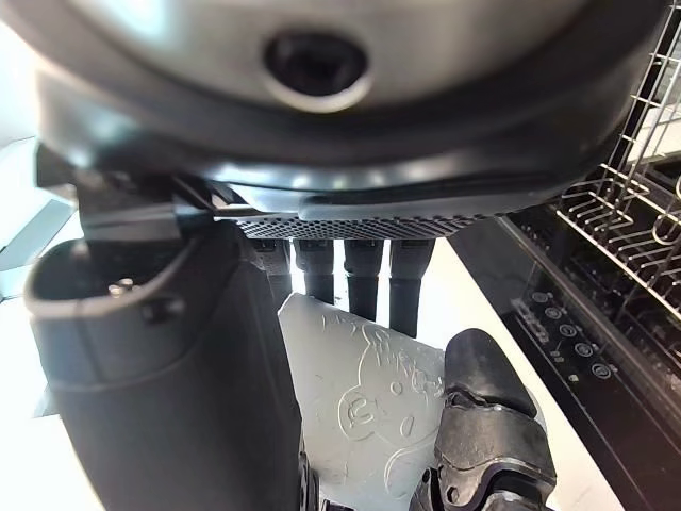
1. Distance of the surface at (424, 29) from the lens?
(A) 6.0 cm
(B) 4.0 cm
B
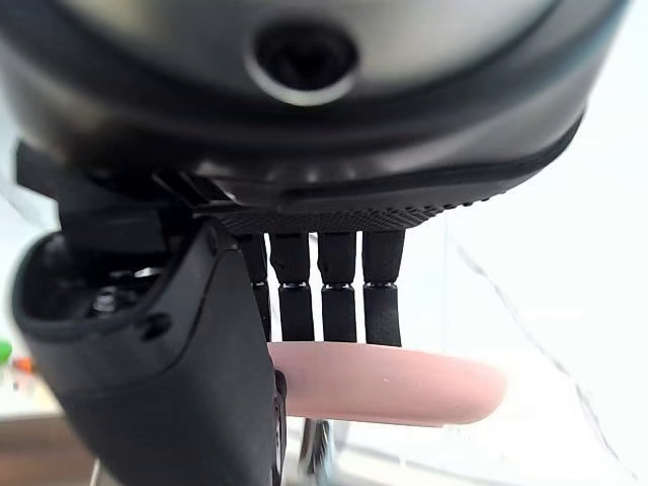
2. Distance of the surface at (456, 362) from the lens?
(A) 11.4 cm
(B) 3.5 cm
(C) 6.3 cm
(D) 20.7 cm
A
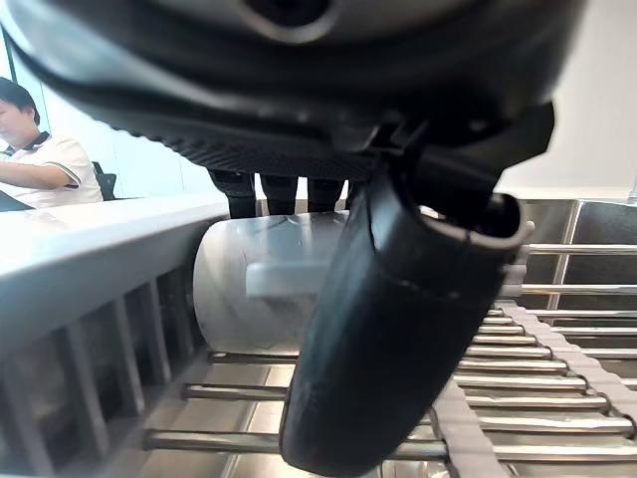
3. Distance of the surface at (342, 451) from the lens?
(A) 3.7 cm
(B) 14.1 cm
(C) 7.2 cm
C
